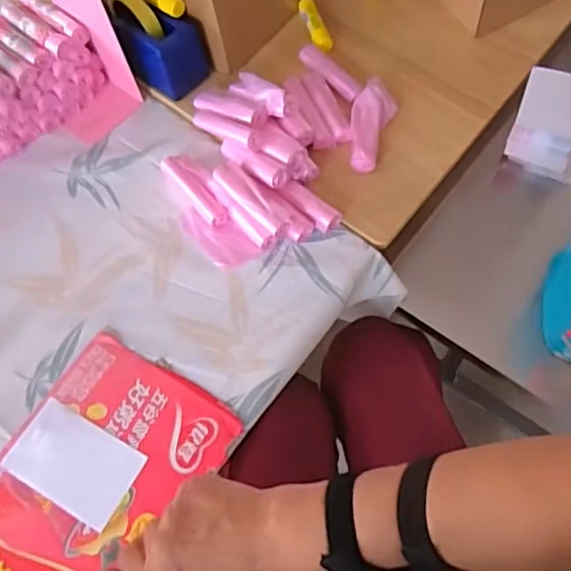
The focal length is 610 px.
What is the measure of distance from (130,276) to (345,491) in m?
0.44

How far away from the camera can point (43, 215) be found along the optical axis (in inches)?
32.34

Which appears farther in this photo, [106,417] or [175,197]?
[175,197]

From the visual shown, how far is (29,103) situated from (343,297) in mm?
501

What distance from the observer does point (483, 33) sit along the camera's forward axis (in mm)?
858

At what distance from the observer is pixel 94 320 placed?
2.465 ft

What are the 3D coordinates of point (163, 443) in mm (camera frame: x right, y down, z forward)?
(-128, 164, 687)

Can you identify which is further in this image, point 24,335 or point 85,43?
point 85,43

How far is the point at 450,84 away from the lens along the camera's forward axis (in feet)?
2.79

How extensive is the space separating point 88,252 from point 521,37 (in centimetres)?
70.2

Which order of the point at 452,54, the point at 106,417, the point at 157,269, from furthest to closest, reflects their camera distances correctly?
the point at 452,54 > the point at 157,269 > the point at 106,417

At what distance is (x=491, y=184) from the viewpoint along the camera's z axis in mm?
888

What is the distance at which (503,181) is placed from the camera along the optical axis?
877mm

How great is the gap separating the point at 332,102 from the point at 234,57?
6.70 inches

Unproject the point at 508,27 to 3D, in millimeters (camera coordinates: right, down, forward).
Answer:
(345, -398, 881)

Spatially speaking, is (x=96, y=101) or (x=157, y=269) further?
(x=96, y=101)

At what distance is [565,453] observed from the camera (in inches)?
14.17

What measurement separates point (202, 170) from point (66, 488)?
0.40 m

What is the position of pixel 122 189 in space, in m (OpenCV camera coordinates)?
(-0.219, -0.133, 0.831)

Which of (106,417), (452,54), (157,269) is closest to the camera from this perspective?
(106,417)

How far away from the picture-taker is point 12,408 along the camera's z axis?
0.72 m

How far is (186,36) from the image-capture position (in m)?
0.82

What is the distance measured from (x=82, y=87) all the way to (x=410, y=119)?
47.2 cm
